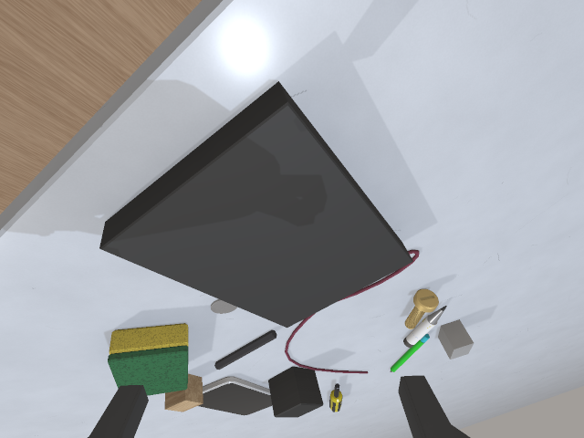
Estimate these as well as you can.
Query: Depth reading at the sponge located at [151, 358]?
Options: 66.8 centimeters | 41.3 centimeters | 15.8 centimeters | 25.6 centimeters
Result: 25.6 centimeters
Query: Estimate the real-world distance between the coin located at [222, 307] and the cube located at [185, 396].
Options: 3.4 centimeters | 14.2 centimeters | 7.0 centimeters | 1.7 centimeters
Result: 14.2 centimeters
Query: Give the depth of the box located at [260, 219] relative to the camera.
Options: 38.8 centimeters | 17.7 centimeters | 8.1 centimeters
Result: 17.7 centimeters
Query: Give me the depth of the bolt located at [422, 305].
Options: 48.9 centimeters | 74.4 centimeters | 32.1 centimeters | 113.1 centimeters
Result: 32.1 centimeters
Query: Estimate depth: the coin located at [222, 307].
Options: 27.0 centimeters | 12.3 centimeters | 2.6 centimeters | 5.6 centimeters
Result: 27.0 centimeters
Query: Quick one: depth of the cube located at [185, 396]?
Options: 22.1 centimeters | 34.0 centimeters
Result: 34.0 centimeters
Query: Measure how far the bolt located at [422, 305] and the marker located at [423, 328] are from each other.
Options: 19.4 centimeters | 9.0 centimeters | 89.9 centimeters | 41.7 centimeters
Result: 9.0 centimeters
Query: What's the additional depth of the marker located at [423, 328] compared with the spot at [318, 265]?
Options: 24.2 centimeters | 34.6 centimeters | 16.9 centimeters | 49.4 centimeters
Result: 16.9 centimeters
